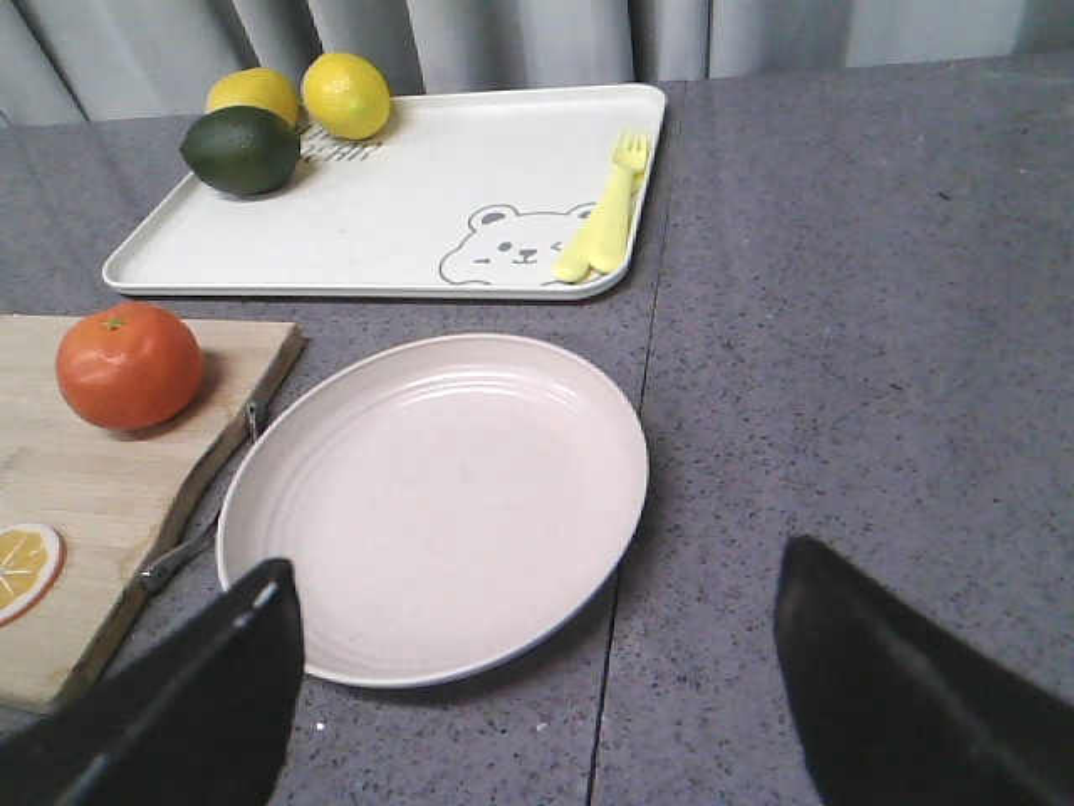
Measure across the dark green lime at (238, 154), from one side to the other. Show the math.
Physical span: about 6.6 cm
Edges: (223, 189), (258, 108)
Apparent span = sqrt((258 - 223)^2 + (189 - 108)^2) = 88 px
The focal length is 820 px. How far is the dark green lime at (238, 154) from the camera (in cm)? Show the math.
Depth = focal length * physical span / apparent span = 820 * 6.6 / 88 = 61.5 cm
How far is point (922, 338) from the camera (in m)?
0.43
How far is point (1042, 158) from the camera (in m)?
0.52
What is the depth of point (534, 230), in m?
0.55
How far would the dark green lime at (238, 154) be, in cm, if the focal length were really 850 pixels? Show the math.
Depth = focal length * physical span / apparent span = 850 * 6.6 / 88 = 63.8 cm
